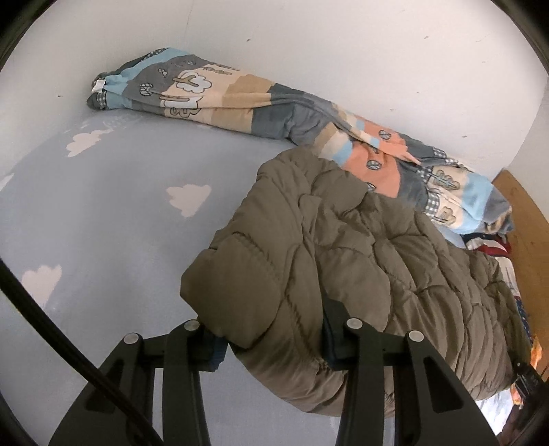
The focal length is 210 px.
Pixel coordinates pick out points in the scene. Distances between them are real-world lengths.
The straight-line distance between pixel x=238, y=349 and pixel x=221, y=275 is 0.03 m.
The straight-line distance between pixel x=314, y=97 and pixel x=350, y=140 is 0.26 m.
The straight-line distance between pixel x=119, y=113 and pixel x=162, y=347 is 0.74 m.
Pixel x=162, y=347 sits 0.06 m from the camera.
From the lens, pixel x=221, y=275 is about 0.08 m away.
